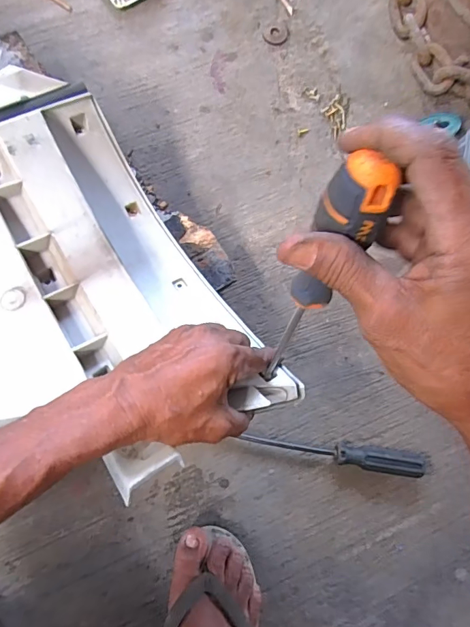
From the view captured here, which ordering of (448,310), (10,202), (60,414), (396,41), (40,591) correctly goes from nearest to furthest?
(448,310) → (60,414) → (10,202) → (40,591) → (396,41)

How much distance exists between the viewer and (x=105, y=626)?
0.479 m

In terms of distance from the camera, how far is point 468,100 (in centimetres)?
55.5

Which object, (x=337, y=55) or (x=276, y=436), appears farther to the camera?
(x=337, y=55)

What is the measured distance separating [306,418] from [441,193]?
1.317 feet

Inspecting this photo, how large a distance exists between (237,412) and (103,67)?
19.54 inches

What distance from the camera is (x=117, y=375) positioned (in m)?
0.307

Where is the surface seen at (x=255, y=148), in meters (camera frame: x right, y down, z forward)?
(0.028, -0.218, 0.576)

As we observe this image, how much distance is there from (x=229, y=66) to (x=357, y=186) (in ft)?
1.584

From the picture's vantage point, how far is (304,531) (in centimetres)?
51.4

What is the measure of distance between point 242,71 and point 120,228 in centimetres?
29.8

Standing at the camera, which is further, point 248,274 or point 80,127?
point 248,274

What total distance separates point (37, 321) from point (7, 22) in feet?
1.427

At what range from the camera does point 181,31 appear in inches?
23.16

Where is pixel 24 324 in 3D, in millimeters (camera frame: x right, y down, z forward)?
(-190, 10, 393)

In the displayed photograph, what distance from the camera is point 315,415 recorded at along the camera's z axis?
0.540 m

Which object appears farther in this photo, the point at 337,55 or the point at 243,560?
the point at 337,55

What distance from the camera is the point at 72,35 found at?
0.574 meters

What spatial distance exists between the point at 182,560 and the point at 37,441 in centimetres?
28.1

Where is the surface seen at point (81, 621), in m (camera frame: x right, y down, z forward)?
(-0.169, 0.339, 0.478)

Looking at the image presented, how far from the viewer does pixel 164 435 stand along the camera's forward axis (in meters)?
0.308

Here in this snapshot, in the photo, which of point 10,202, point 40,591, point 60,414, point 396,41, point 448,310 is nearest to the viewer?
point 448,310

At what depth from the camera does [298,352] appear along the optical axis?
1.793 ft
